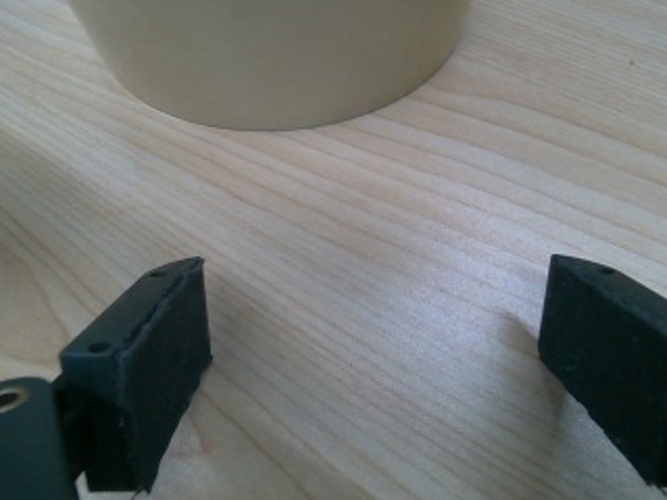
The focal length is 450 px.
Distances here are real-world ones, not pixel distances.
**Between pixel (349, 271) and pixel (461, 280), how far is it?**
2.8 cm

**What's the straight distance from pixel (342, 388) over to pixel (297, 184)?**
5.7 cm

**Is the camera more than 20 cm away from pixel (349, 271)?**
no

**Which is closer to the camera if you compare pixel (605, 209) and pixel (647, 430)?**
pixel (647, 430)

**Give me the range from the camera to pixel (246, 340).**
10.4 cm

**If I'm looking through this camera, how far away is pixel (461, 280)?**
11.1 cm

